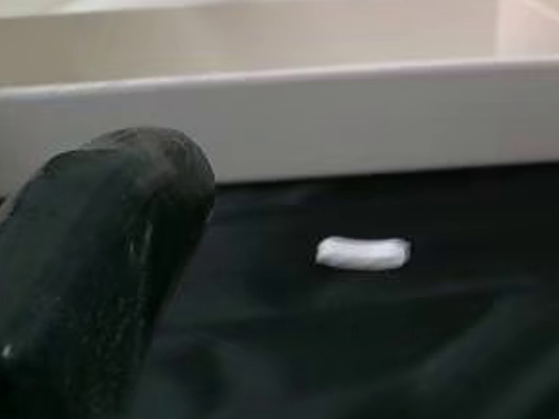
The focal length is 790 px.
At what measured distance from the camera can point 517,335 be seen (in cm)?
18.9

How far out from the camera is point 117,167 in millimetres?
82

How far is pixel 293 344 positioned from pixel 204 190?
10.3 cm

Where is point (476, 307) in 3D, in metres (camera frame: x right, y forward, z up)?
(0.050, 0.199, -0.025)

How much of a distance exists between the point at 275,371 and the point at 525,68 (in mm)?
110

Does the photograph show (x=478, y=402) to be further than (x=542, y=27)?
No

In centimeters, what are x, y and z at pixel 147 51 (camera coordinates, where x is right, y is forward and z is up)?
(-4.5, 27.7, 5.6)

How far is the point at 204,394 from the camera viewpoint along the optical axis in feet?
0.639

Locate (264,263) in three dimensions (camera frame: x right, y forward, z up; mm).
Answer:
(-4, 228, -15)

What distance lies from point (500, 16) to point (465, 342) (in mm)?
122

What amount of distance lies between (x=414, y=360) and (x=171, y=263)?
0.363ft

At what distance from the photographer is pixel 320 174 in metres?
0.253

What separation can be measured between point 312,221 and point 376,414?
0.241 feet

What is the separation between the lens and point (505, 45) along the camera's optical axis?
10.09 inches

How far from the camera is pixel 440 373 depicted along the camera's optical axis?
7.28 inches

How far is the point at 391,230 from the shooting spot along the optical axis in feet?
0.755

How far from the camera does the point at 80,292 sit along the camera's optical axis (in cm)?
6.9

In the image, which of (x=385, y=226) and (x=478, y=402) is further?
(x=385, y=226)

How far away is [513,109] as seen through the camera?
23.1cm
